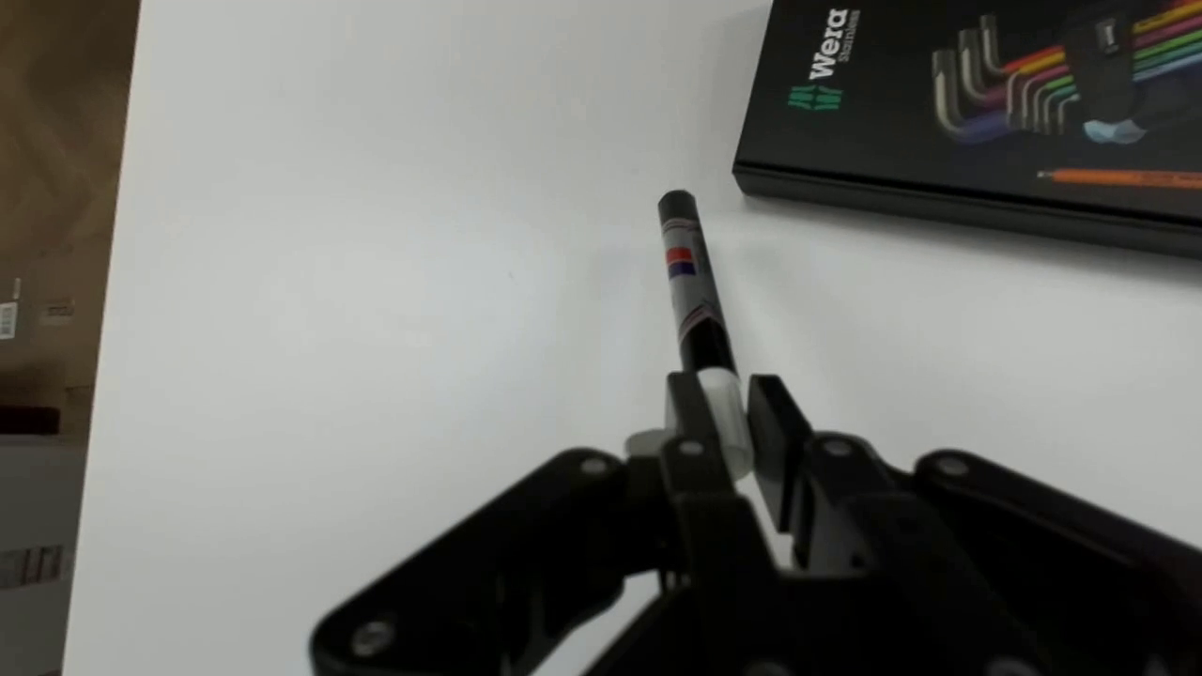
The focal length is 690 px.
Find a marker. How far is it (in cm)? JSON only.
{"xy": [707, 355], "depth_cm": 19.5}
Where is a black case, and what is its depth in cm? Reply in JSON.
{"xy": [1049, 148], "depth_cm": 24.6}
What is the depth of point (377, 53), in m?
0.399
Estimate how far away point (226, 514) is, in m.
0.389
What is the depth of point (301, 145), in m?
0.408
